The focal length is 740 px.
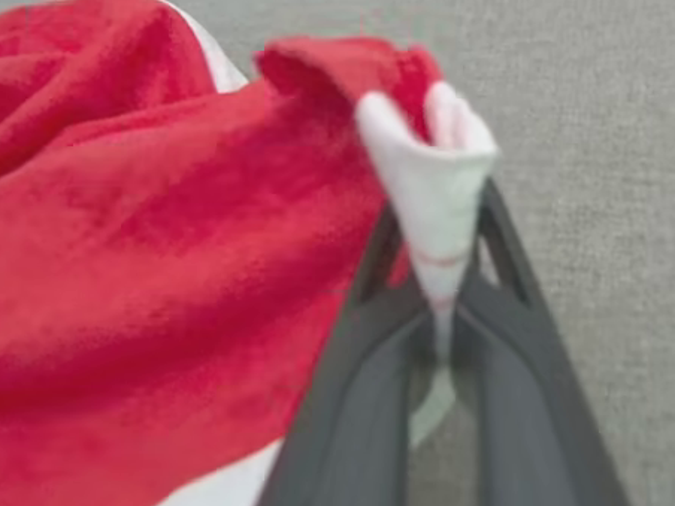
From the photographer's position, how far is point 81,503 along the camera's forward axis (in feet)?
0.55

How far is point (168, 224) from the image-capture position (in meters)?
0.19

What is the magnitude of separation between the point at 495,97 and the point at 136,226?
116mm

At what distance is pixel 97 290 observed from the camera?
0.18 metres

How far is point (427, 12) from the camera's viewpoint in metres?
0.29

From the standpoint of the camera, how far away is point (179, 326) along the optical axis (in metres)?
0.17

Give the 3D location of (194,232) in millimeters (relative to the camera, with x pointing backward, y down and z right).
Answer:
(-187, -6, -34)

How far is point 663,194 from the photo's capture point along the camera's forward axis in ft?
0.59

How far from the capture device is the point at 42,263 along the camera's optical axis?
0.630ft

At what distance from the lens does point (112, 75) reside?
24.6 cm

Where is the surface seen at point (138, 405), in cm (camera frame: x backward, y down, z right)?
(-17.9, 3.3, -4.4)

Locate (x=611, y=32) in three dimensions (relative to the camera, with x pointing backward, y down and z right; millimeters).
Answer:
(-241, -78, 96)

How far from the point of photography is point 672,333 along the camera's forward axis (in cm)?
15.5
